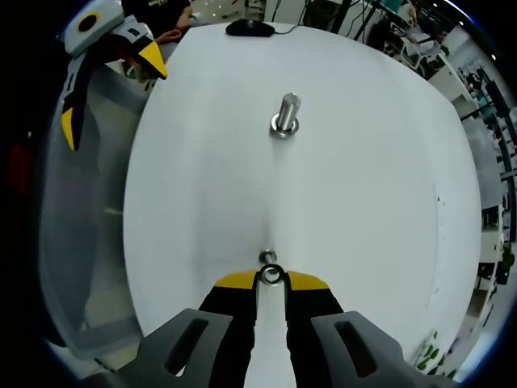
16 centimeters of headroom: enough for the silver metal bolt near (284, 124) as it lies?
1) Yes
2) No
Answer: 1
